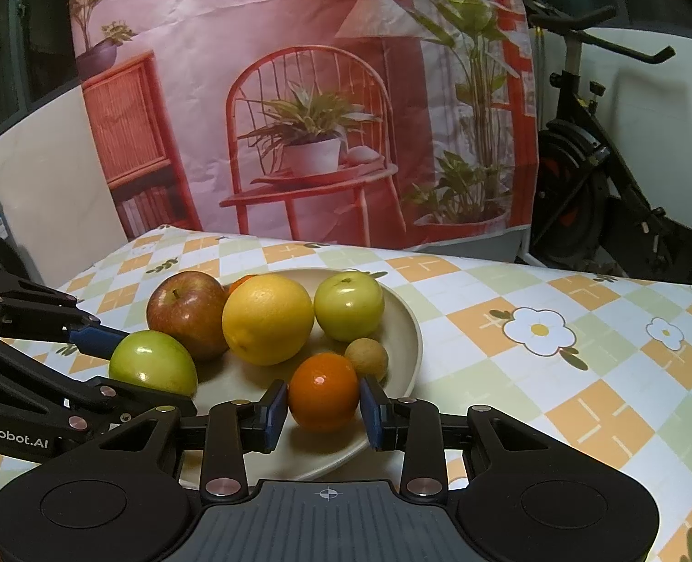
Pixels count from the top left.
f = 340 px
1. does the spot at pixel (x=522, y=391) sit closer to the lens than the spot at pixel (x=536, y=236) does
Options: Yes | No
Yes
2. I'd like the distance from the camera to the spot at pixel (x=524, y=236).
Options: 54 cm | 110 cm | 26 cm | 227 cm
110 cm
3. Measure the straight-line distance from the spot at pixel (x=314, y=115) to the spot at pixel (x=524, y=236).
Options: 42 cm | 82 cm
82 cm
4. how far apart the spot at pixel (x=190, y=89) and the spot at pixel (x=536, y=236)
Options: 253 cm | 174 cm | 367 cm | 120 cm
120 cm
